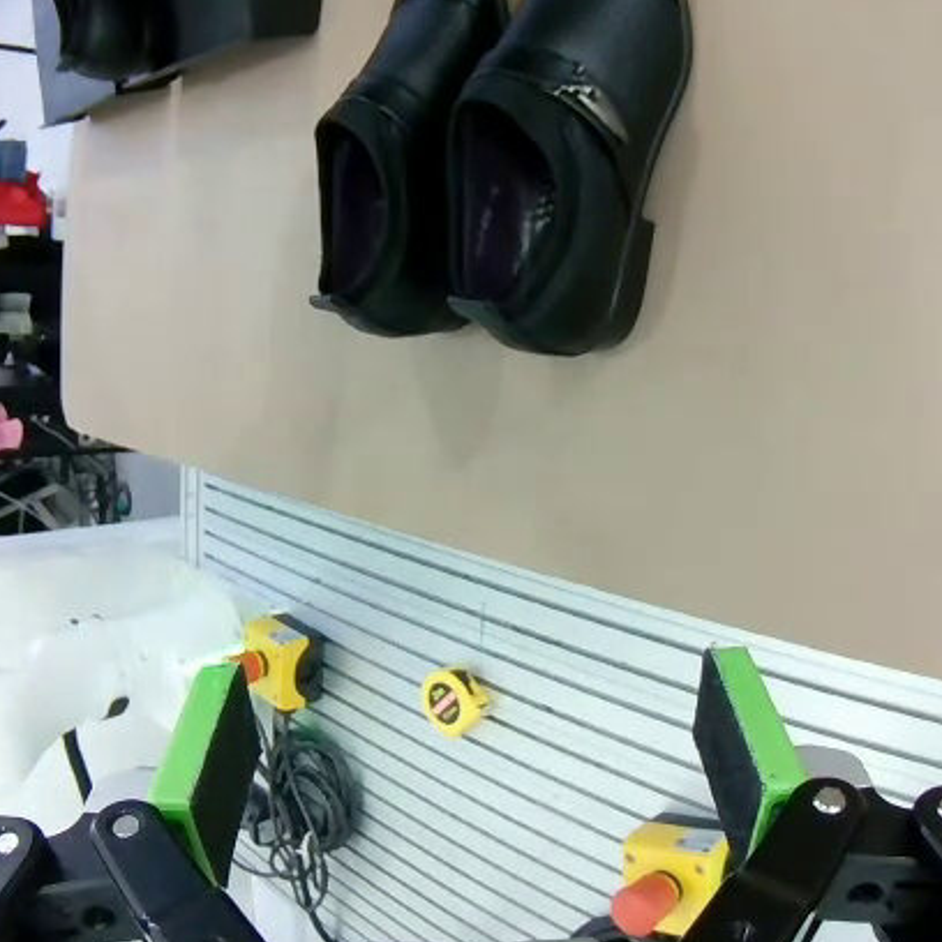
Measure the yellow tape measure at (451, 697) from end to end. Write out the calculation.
Actual span ~ 5.8 cm
Edges: (435, 672), (471, 726)
Span in pixels = sqrt((471 - 435)**2 + (726 - 672)**2) = 65 px
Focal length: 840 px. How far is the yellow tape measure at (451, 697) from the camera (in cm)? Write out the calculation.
Distance = focal length * actual span / span in pixels = 840 * 5.8 / 65 = 75.0 cm
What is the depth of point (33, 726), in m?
0.735
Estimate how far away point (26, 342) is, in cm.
172.0
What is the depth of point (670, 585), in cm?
43.1
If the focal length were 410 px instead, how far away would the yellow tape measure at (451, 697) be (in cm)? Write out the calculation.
Distance = focal length * actual span / span in pixels = 410 * 5.8 / 65 = 36.6 cm
